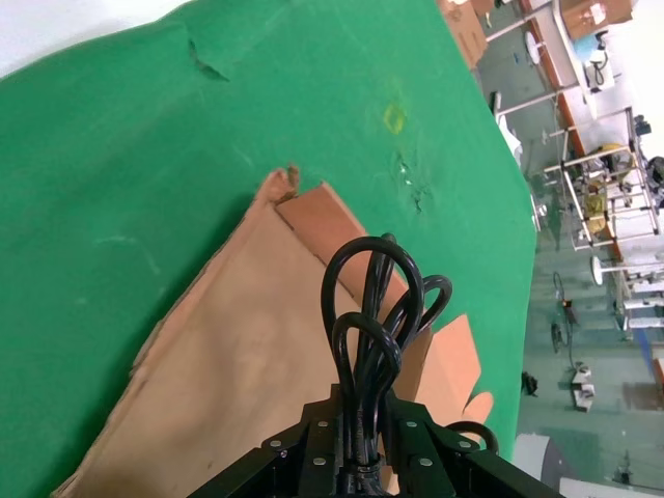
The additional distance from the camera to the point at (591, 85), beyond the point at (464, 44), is 0.633 metres.
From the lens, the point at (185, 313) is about 0.232 metres away.
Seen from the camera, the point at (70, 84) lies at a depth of 0.223 metres.
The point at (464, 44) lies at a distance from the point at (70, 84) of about 1.873 metres.
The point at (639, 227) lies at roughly 3.934 metres from the camera.
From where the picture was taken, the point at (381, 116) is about 0.469 metres away.
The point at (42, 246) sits 0.207 metres from the camera.
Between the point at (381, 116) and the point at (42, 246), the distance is 0.366 metres.
